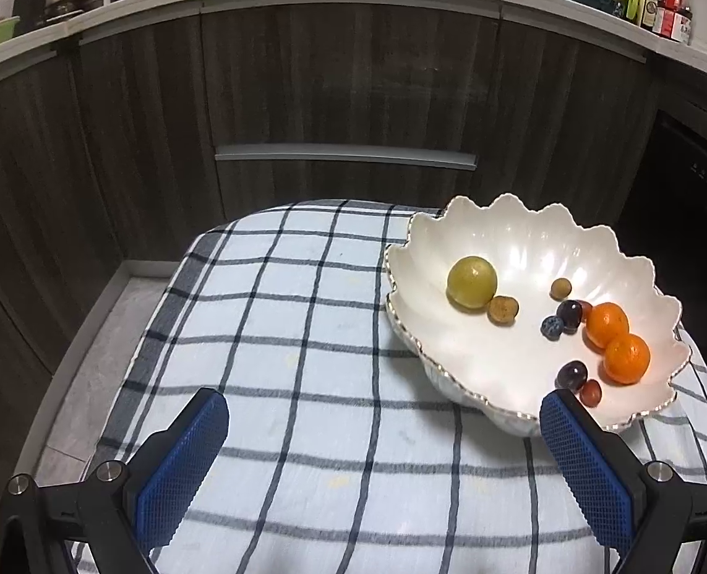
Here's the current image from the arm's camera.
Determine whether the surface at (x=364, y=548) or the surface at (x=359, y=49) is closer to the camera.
the surface at (x=364, y=548)

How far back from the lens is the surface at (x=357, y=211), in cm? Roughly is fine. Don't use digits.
forty-eight centimetres

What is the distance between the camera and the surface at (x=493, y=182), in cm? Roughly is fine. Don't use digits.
eighty centimetres

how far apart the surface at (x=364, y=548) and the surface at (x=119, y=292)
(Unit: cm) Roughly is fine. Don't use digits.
one hundred nine centimetres

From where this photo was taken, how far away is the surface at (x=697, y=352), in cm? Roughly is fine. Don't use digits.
twenty-nine centimetres

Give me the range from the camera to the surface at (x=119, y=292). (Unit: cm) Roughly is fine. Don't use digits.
one hundred one centimetres

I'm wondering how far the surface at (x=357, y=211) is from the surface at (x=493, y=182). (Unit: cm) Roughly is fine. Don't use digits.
forty-seven centimetres

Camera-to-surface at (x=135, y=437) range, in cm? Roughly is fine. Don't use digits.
twenty-five centimetres

